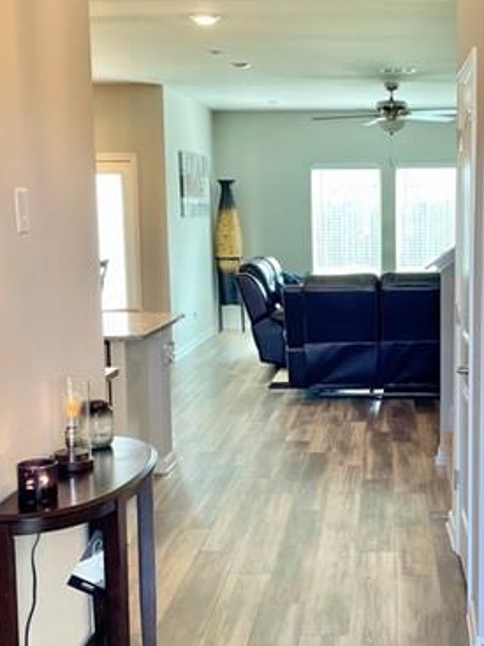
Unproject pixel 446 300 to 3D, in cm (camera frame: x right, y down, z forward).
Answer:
(122, -14, 509)

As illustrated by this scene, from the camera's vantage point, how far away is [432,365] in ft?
21.7

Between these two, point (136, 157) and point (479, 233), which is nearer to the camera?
point (479, 233)

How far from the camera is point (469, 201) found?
3.28 meters

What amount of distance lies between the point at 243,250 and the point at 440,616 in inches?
324

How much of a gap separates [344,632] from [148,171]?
19.8 feet

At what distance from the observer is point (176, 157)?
884 centimetres

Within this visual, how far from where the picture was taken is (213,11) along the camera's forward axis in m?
5.29

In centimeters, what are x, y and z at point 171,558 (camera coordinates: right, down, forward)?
(-30, 103, 384)

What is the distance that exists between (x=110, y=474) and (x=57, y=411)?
1.12 ft

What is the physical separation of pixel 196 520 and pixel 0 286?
2.37 meters

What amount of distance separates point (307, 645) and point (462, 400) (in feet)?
3.93

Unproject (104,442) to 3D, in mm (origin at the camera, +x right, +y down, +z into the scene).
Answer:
(-394, 349, 2587)

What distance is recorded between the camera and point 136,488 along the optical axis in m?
2.33

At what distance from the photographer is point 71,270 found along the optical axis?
2.74 meters

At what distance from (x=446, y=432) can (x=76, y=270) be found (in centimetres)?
270

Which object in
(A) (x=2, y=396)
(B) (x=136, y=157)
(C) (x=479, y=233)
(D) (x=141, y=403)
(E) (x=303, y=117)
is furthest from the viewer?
(E) (x=303, y=117)

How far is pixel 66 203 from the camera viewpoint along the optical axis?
2.70 meters

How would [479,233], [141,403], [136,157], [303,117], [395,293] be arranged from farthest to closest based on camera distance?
[303,117], [136,157], [395,293], [141,403], [479,233]

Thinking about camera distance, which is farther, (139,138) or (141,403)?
(139,138)

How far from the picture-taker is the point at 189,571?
3696 mm

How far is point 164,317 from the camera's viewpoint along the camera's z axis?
518cm

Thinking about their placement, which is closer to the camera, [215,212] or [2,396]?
[2,396]
